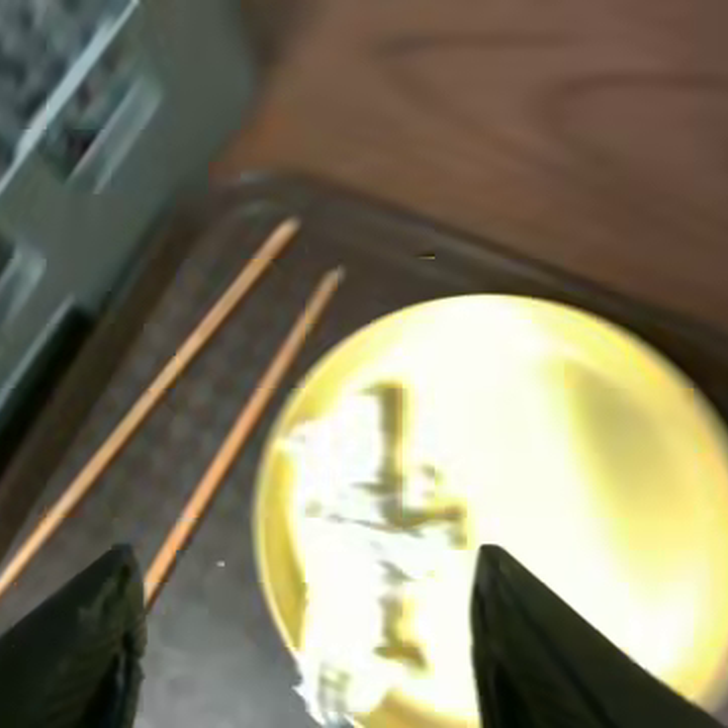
gripper pushed 10 cm where it points... still short of the plate at pixel <571, 466>? (yes/no)
yes

how far is the plate at pixel <571, 466> off the gripper centerline, left or right?
right by 11.0 cm

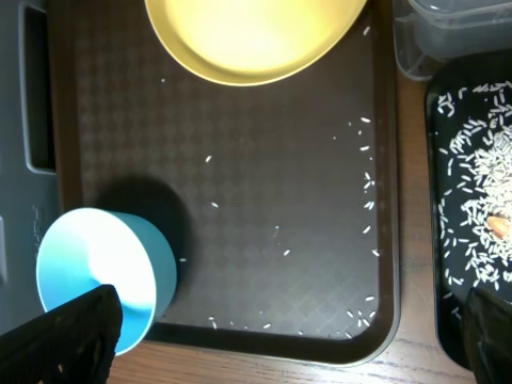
gripper pushed 8 cm where it points... still short of the black tray at pixel <449, 330>? (yes/no)
yes

how far is the black tray at pixel <449, 330> off the gripper centerline, left or right?
right by 11.3 cm

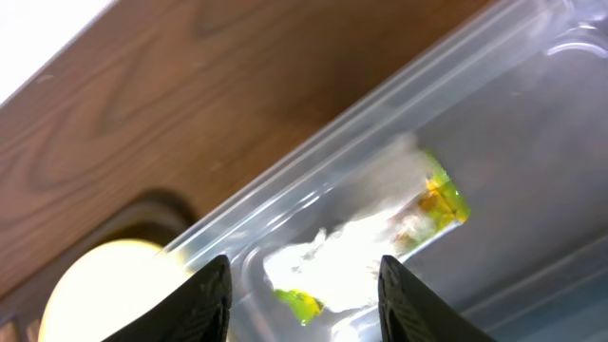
gripper pushed 6 cm where it points... still short of the wrapper at pixel <366, 252>? (yes/no)
yes

how far is the wrapper at pixel <366, 252> off the gripper centerline, left or right?
right by 4.4 cm

